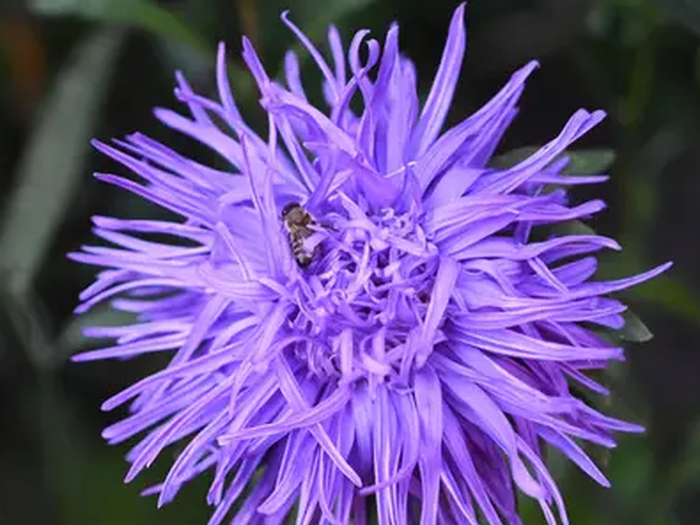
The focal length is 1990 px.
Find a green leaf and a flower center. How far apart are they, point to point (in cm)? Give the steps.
Green leaf: at (55, 160), depth: about 41.6 cm
Flower center: at (365, 297), depth: about 29.7 cm
Difference in the image plane: about 6.4 cm
Depth difference = 41.6 - 29.7 = 11.9 cm
Distance = sqrt(difference in the image plane^2 + depth difference^2) = sqrt(6.4^2 + 11.9^2) = 13.5 cm
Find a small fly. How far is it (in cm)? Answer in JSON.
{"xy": [298, 231], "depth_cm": 30.0}
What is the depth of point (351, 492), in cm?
30.3
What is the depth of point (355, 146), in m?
0.295
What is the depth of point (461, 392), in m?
0.295
